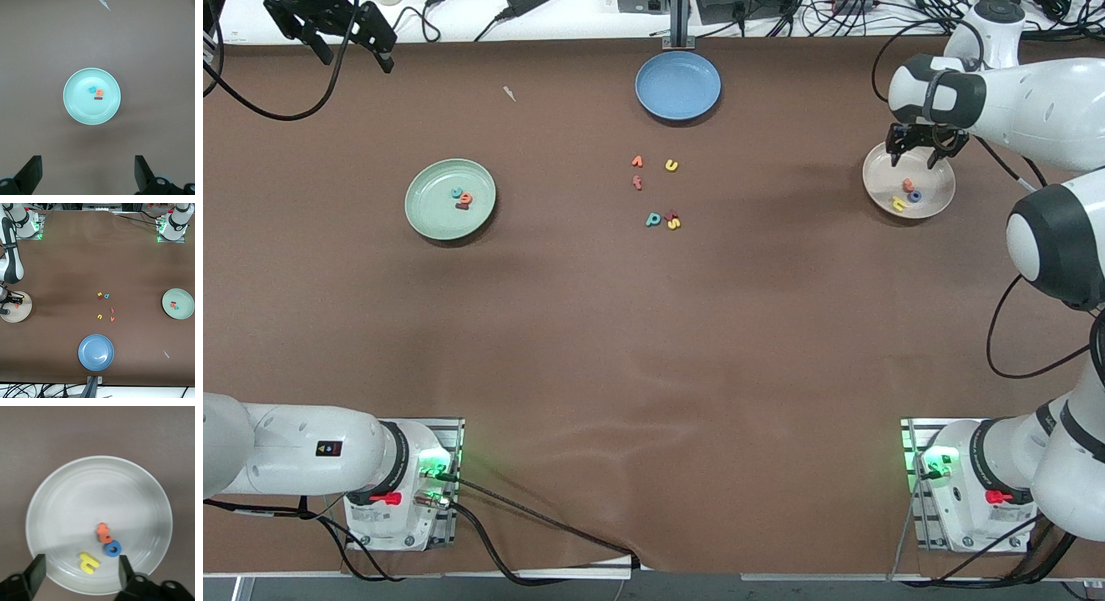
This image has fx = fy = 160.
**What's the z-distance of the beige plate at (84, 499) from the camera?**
around 224 mm

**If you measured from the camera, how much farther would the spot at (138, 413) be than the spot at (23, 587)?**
around 111 mm

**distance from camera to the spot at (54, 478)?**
around 199 mm

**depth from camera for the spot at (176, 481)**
around 232 mm

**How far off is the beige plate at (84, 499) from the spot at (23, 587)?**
around 141 mm

